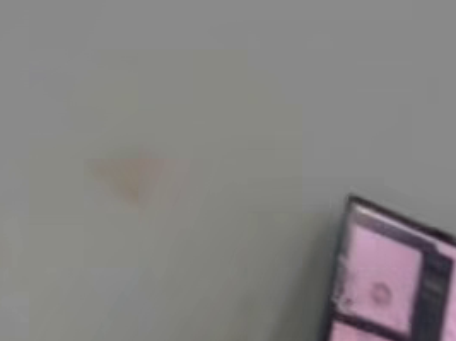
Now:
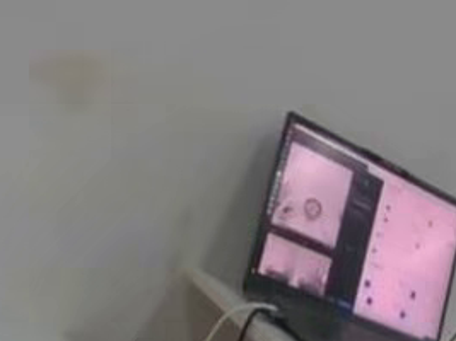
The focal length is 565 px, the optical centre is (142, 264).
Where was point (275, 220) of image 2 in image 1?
[342, 308]
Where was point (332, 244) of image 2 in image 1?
[404, 330]
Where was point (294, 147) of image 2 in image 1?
[357, 230]
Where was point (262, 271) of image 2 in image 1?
out of view
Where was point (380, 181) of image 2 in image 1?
[451, 260]
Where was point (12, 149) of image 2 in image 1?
[69, 246]
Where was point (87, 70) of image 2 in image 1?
[142, 165]
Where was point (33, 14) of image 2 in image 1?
[87, 115]
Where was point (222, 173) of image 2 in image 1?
[282, 259]
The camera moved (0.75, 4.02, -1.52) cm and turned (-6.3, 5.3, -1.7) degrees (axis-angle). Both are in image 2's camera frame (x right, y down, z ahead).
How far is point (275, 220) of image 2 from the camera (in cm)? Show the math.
In image 1: (342, 308)
Lens distortion: small
With the camera's turn undone = (342, 308) rotated by (6.3, -5.3, 1.7) degrees = (284, 250)
Disparity in y = 250 − 220 = 30 px
Pixels from centre = 250 − 264 = -14 px
Depth = (focal length × move down − pixels from centre × move ahead) / disparity = (565 × 4.02 − (-14) × (-1.52)) / 30 = (2271.3 − 21.28) / 30 = 2250.02 / 30 = 75.0 cm
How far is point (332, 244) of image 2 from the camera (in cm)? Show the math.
In image 1: (404, 330)
Lens distortion: small
With the camera's turn undone = (404, 330) rotated by (6.3, -5.3, 1.7) degrees = (340, 273)
Disparity in y = 273 − 244 = 29 px
Pixels from centre = 273 − 264 = 9 px
Depth = (focal length × move down − pixels from centre × move ahead) / disparity = (565 × 4.02 − 9 × (-1.52)) / 29 = (2271.3 − (-13.68)) / 29 = 2284.98 / 29 = 78.8 cm
